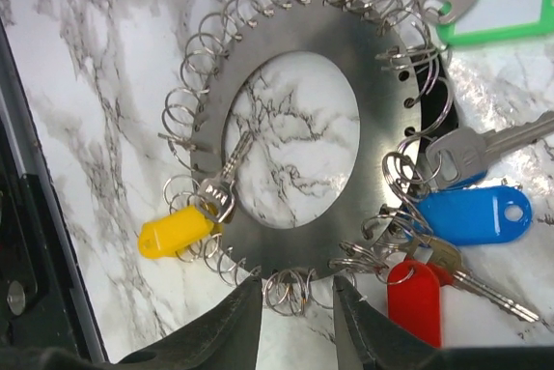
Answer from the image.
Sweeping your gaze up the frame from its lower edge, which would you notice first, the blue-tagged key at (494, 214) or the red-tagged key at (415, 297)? the red-tagged key
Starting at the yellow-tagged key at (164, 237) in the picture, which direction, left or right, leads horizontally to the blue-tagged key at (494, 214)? right
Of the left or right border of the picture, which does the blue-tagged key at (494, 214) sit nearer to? right
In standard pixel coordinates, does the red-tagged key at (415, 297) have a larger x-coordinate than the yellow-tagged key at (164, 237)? yes
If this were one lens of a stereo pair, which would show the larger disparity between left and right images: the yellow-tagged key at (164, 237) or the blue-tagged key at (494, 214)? the blue-tagged key
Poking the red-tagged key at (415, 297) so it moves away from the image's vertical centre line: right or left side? left
